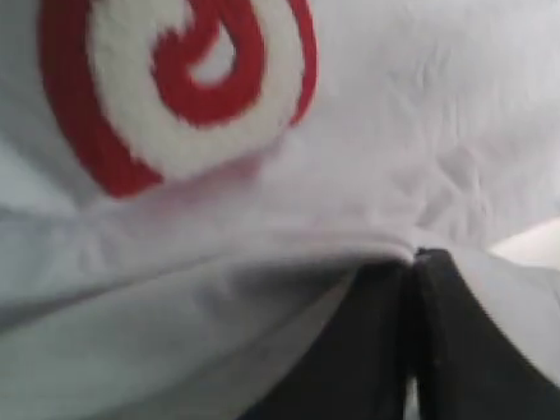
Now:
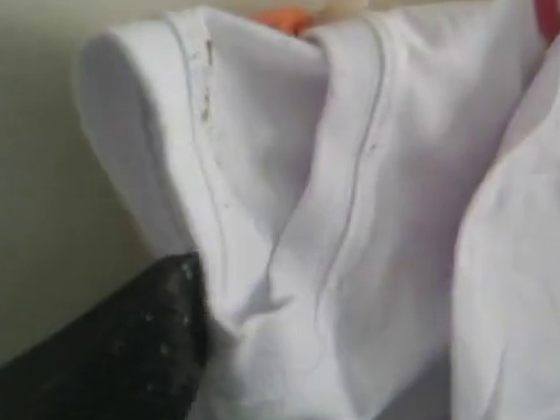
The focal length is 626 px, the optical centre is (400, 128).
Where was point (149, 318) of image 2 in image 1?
on the gripper
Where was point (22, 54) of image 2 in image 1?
out of view
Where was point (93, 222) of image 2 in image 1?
out of view
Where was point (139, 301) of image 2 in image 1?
on the gripper
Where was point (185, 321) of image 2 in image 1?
on the gripper
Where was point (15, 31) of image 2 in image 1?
out of view
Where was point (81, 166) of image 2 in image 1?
out of view
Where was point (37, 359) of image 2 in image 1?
on the gripper
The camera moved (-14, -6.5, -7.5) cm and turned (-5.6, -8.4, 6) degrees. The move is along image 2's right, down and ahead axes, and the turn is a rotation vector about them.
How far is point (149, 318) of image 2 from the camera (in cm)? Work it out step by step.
In image 1: it moves with the camera, so can't triangulate
Depth by eye ≈ 9.6 cm
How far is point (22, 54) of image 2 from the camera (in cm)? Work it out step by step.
In image 1: out of view, so can't triangulate
Depth by eye ≈ 14.4 cm
